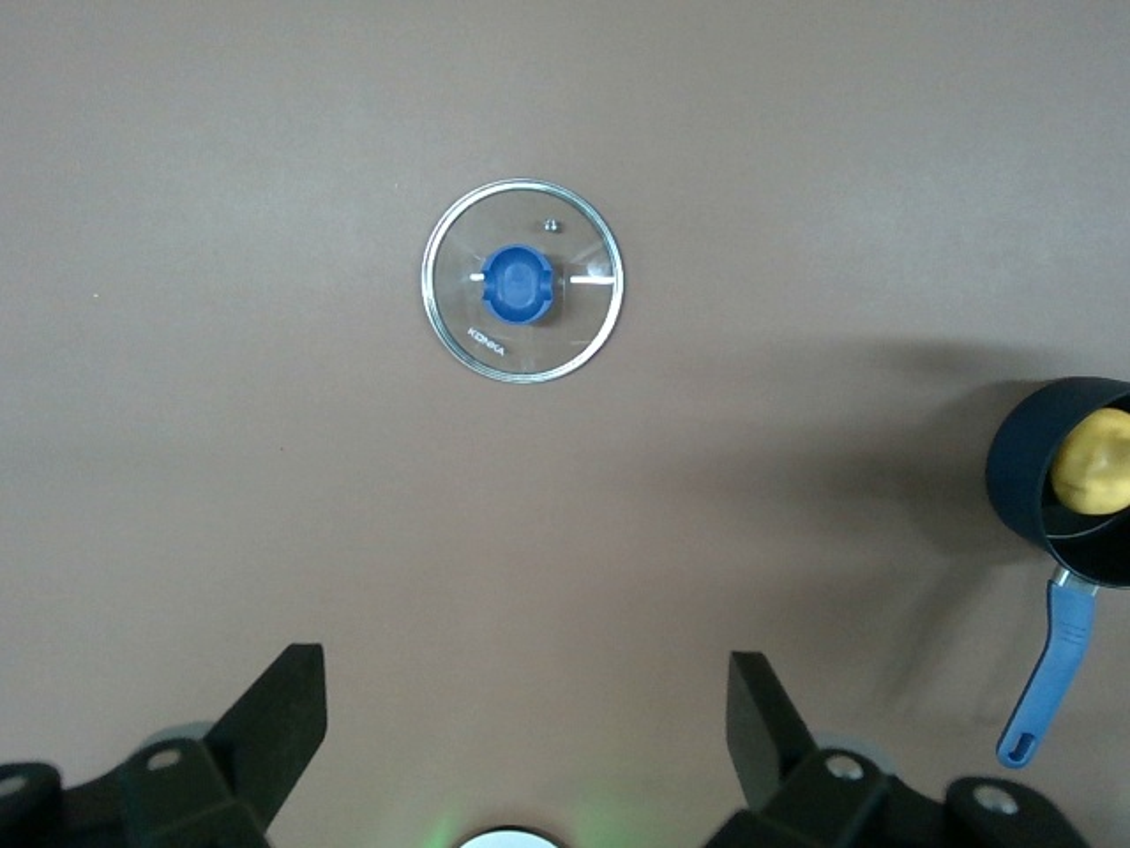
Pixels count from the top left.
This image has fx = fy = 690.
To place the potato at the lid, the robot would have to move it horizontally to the left in the image.
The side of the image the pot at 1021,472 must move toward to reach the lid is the left.
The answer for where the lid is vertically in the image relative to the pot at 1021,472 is up.
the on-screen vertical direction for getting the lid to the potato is down
